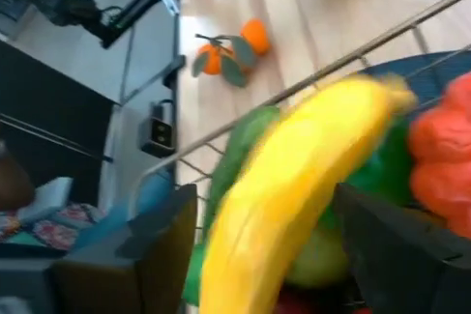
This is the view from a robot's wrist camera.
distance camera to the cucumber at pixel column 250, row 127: 173 mm
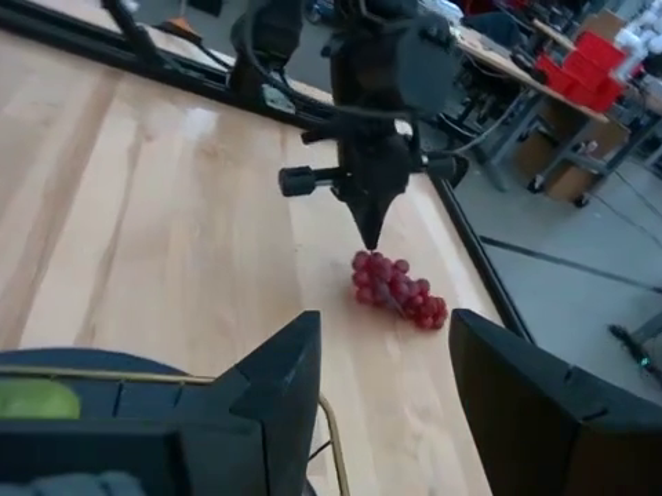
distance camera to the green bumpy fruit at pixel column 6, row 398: 173 mm
